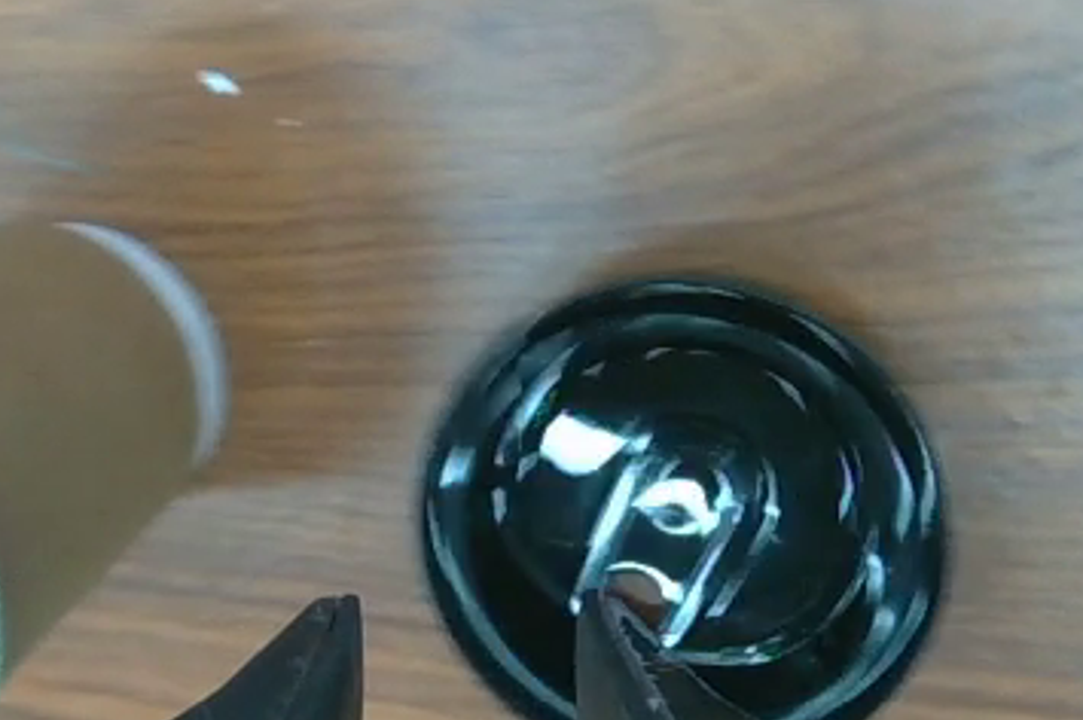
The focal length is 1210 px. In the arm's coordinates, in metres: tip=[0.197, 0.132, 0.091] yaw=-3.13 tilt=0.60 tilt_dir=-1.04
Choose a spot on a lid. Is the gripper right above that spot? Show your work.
Lid: pixel (684, 443)
Spot straight below the gripper: (599, 444)
Offset right in the picture ≈ 0.015 m
Offset up in the picture ≈ 0.001 m
Picture right, in the arm's axes = (cos(yaw), sin(yaw)) = (cos(-3.13), sin(-3.13)) = (-1.000, -0.012)
Picture up, in the arm's axes = (-sin(yaw), cos(yaw)) = (0.012, -1.000)
Move = offset right × picture right + offset up × picture up = 0.015 × (-1.000, -0.012) + 0.001 × (0.012, -1.000) = (-0.015, -0.001) m
New position = tip + move = (0.197, 0.132) + (-0.015, -0.001) = (0.182, 0.131) m
Length of the move = √((-0.015)² + (-0.001)²) = 0.015 m
Lined up (within 0.02 m)? 0.015 < 0.02, so yes
